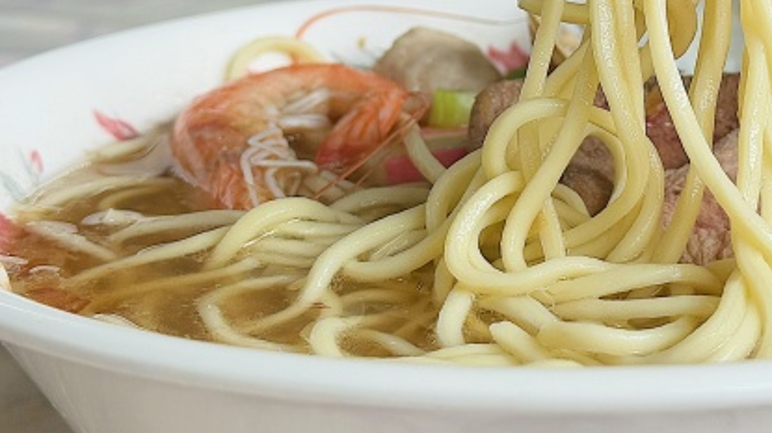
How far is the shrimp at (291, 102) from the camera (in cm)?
29.2
